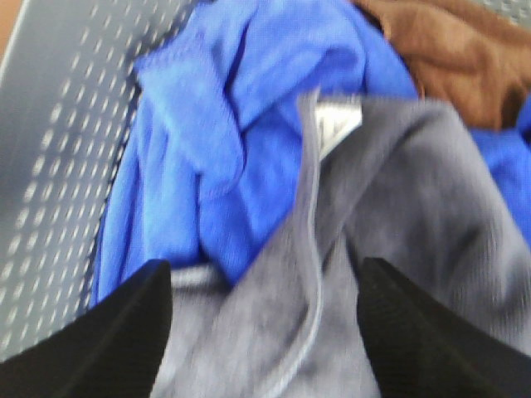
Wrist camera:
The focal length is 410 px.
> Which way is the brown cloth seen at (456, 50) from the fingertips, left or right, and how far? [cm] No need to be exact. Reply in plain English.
Roughly 11 cm to the right for the brown cloth seen at (456, 50).
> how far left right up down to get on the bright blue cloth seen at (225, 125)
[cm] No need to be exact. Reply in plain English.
Approximately 2 cm to the left and 3 cm up.
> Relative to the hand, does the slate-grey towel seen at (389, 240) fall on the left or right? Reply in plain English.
Easy: right.
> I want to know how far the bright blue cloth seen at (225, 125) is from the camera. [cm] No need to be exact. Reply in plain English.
20 cm from the camera.
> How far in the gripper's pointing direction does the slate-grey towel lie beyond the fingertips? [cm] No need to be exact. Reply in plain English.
7 cm.
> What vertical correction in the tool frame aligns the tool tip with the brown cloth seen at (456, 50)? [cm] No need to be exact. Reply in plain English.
A correction of 6 cm up.
